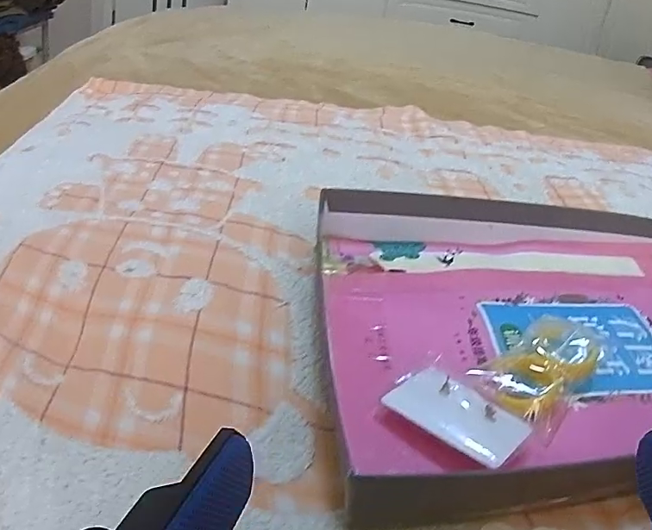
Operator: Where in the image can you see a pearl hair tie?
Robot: not in this picture
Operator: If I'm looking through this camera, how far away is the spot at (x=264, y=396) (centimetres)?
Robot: 25.4
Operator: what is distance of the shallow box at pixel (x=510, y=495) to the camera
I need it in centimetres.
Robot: 18.7
